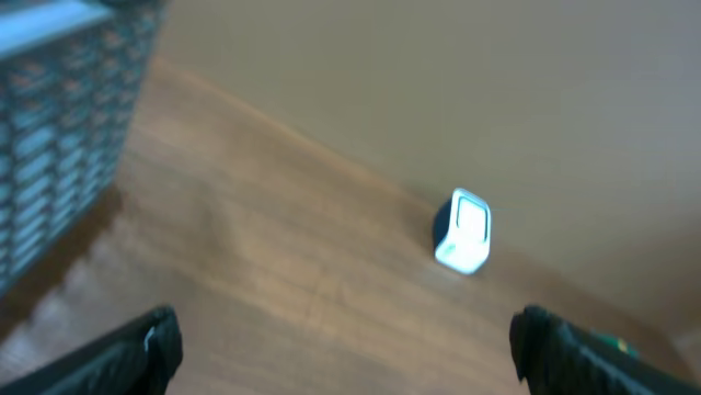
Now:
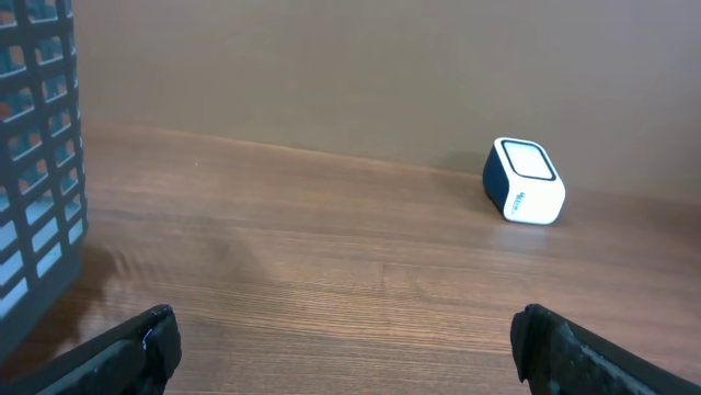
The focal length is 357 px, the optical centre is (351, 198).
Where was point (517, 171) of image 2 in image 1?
[459, 225]
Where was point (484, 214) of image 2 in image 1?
[422, 248]
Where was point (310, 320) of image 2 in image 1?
[255, 296]
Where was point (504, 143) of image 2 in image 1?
[461, 198]
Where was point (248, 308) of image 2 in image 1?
[213, 272]
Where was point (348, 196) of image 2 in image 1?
[321, 197]
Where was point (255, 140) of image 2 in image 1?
[263, 113]
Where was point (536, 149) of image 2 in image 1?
[483, 211]
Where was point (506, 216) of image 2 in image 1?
[436, 257]
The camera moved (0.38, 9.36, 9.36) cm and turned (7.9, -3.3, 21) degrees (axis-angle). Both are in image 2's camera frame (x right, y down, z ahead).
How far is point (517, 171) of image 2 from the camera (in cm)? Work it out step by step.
Match in image 1: (459, 225)
Lens distortion: small
Without the rotation = (459, 225) rotated by (-7.9, 3.3, -21) degrees = (495, 229)
Shift in y = 229 - 171 = 58 px
Pixels from centre = 229 - 198 = 31 px
Depth = (focal length × move down - pixels from centre × move ahead) / shift = (357 × 9.36 - 31 × 9.36) / 58 = (3341.52 - 290.16) / 58 = 3051.36 / 58 = 52.6 cm
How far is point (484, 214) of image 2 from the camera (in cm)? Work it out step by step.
Match in image 1: (422, 248)
Lens distortion: small
Without the rotation = (422, 248) rotated by (-7.9, 3.3, -21) degrees = (468, 265)
Shift in y = 265 - 214 = 51 px
Pixels from centre = 265 - 198 = 67 px
Depth = (focal length × move down - pixels from centre × move ahead) / shift = (357 × 9.36 - 67 × 9.36) / 51 = (3341.52 - 627.12) / 51 = 2714.4 / 51 = 53.2 cm
